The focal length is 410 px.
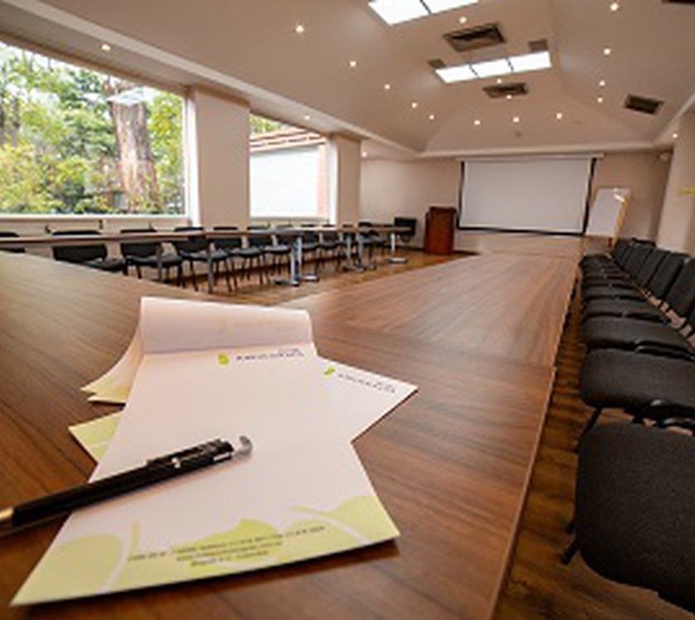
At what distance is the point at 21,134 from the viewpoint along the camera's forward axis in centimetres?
457

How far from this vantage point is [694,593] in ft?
2.15

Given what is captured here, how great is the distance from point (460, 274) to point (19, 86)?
17.5 ft

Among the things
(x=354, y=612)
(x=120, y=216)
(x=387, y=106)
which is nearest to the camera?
(x=354, y=612)

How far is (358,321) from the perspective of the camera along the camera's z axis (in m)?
1.02

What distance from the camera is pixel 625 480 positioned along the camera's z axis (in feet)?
2.90

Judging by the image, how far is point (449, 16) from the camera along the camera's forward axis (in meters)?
5.24

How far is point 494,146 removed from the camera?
33.9ft

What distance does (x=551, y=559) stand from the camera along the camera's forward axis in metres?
1.33

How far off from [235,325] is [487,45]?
23.1 ft

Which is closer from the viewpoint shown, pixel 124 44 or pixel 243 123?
pixel 124 44

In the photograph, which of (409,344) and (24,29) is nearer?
(409,344)

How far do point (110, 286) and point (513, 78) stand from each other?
8327mm

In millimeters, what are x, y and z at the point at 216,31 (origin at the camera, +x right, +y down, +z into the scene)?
(-1460, -3100, 4555)

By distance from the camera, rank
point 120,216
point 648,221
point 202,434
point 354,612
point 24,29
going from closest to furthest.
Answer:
point 354,612
point 202,434
point 24,29
point 120,216
point 648,221

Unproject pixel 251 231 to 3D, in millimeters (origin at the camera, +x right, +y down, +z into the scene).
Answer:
(-1270, -1039, 5434)

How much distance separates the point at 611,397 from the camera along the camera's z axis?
1.42 m

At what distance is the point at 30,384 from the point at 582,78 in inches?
347

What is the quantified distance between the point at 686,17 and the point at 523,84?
11.6ft

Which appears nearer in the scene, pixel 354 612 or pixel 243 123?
pixel 354 612

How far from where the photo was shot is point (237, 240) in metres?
5.84

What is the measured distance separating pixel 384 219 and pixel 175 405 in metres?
13.1

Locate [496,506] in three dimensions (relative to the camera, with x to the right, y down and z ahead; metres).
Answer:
(0.13, 0.17, 0.35)
